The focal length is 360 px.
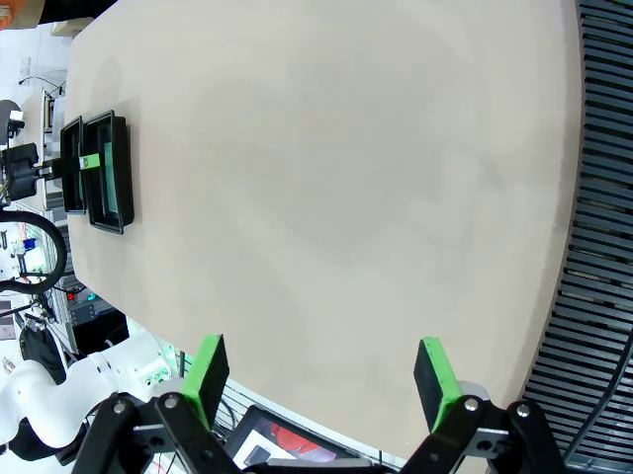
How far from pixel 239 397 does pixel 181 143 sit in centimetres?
51.8

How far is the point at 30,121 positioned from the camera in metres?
1.30

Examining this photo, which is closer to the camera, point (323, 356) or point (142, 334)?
point (323, 356)

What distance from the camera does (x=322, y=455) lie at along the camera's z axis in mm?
544

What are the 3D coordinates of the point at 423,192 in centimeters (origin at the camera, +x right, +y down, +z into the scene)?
(8.3, -4.2, 26.3)

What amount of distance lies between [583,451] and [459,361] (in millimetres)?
144

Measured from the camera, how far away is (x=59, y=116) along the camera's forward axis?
60.92 inches

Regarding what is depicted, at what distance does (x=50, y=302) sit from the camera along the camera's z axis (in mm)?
1509

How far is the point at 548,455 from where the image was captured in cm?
6.6

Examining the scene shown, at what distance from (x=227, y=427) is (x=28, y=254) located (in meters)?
1.43

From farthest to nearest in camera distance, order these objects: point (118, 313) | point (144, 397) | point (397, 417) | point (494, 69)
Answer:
point (118, 313)
point (144, 397)
point (397, 417)
point (494, 69)

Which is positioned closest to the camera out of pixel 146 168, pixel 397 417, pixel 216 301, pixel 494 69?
pixel 494 69

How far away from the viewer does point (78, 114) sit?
59.3cm

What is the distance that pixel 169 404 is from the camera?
0.09 meters

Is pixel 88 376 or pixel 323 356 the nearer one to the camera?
pixel 323 356

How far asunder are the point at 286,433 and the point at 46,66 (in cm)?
349.2

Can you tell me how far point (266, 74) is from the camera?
32.0 cm

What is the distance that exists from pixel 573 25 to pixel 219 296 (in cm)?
45.4

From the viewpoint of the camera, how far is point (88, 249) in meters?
0.66

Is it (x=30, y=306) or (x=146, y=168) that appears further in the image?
(x=30, y=306)

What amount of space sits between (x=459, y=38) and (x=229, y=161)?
25.9 cm

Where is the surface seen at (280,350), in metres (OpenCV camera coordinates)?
(-0.040, 0.116, 0.382)

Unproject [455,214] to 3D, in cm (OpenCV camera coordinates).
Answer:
(10.5, -2.4, 25.2)
